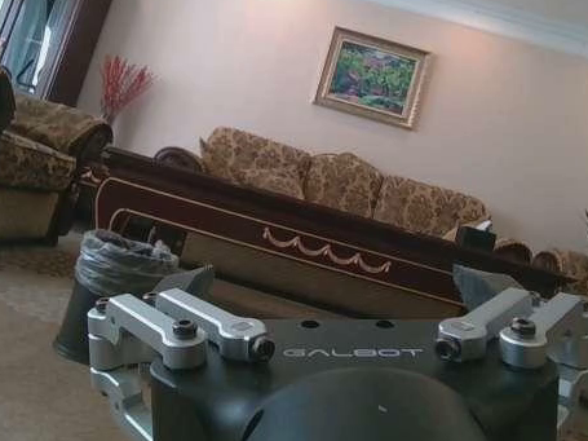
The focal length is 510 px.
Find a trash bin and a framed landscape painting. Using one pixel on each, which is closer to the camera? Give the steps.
Trash bin: at (114, 265), depth ≈ 114.2 cm
Framed landscape painting: at (372, 78), depth ≈ 394.3 cm
Comparison: 114.2 < 394.3
Closer: trash bin
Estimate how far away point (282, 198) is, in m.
1.72
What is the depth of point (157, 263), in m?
1.18
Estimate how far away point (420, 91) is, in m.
3.92
